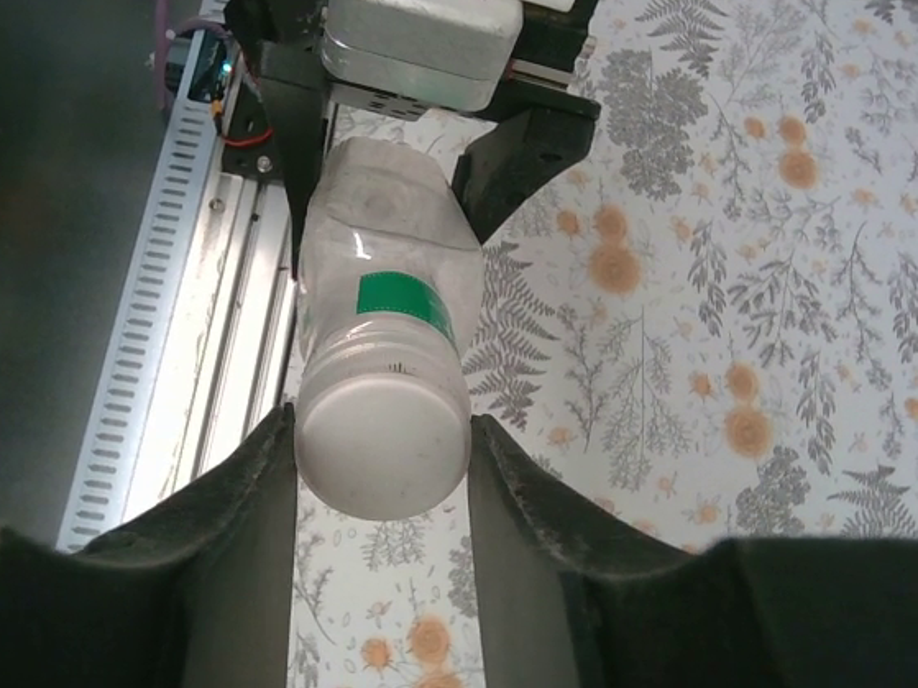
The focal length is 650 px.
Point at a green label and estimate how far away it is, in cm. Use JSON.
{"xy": [398, 293], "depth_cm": 16.9}
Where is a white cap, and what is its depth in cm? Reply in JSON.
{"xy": [383, 444], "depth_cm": 13.8}
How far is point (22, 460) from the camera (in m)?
0.454
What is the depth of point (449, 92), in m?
0.154
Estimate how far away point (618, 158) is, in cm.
57.9
